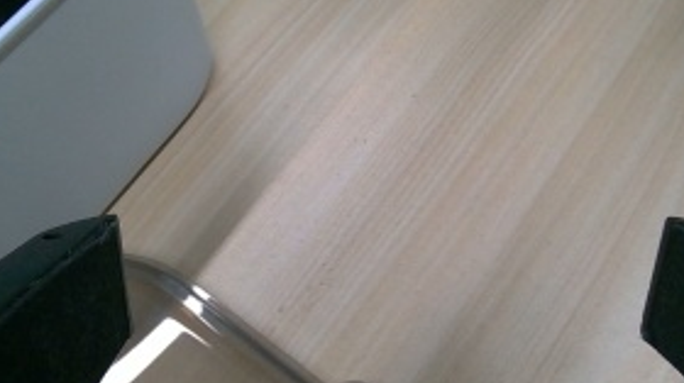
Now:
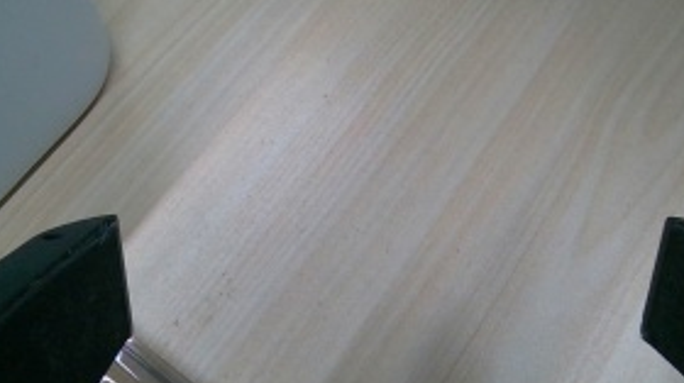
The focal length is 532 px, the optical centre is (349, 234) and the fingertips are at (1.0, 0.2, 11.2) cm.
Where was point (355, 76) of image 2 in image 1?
[442, 77]
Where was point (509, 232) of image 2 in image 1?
[599, 224]
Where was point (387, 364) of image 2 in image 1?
[484, 350]
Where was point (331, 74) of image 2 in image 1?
[418, 75]
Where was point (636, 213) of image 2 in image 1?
out of view
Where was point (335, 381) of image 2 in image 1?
[435, 365]
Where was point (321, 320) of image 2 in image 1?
[418, 308]
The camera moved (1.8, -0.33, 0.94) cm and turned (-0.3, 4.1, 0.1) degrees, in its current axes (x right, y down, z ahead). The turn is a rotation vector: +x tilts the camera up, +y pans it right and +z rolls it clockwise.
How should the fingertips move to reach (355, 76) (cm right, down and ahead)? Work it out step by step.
In image 1: (442, 77)
Lens distortion: small
With the camera's turn undone = (442, 77) rotated by (0.3, -4.1, -0.1) degrees = (403, 75)
Shift in x = 403 - 355 = 48 px
Pixels from centre = 403 - 349 = 54 px
Depth = (focal length × move right - pixels from centre × move ahead) / shift = (532 × 1.8 - 54 × 0.94) / 48 = (957.6 - 50.76) / 48 = 906.84 / 48 = 18.9 cm
Right of the camera = (x - centre x) × depth / focal length = (355 - 349) × 18.9 / 532 = 0.2 cm
Down from the camera = (y - centre y) × depth / focal length = (76 - 234) × 18.9 / 532 = -5.6 cm
From the fingertips = (right, down, depth) - fingertips = (0.2, -5.6, 18.9) - (1.0, 0.2, 11.2) = (-0.8, -5.8, 7.7) cm
Between the fingers? no
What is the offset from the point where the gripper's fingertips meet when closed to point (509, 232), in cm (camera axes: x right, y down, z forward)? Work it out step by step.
In image 1: (599, 224)
Lens distortion: small
With the camera's turn undone = (599, 224) rotated by (0.3, -4.1, -0.1) degrees = (554, 221)
Shift in x = 554 - 509 = 45 px
Pixels from centre = 554 - 349 = 205 px
Depth = (focal length × move right - pixels from centre × move ahead) / shift = (532 × 1.8 - 205 × 0.94) / 45 = (957.6 - 192.7) / 45 = 764.9 / 45 = 17.0 cm
Right of the camera = (x - centre x) × depth / focal length = (509 - 349) × 17.0 / 532 = 5.1 cm
Down from the camera = (y - centre y) × depth / focal length = (232 - 234) × 17.0 / 532 = -0.1 cm
From the fingertips = (right, down, depth) - fingertips = (5.1, -0.1, 17.0) - (1.0, 0.2, 11.2) = (4.1, -0.3, 5.8) cm
Between the fingers? no
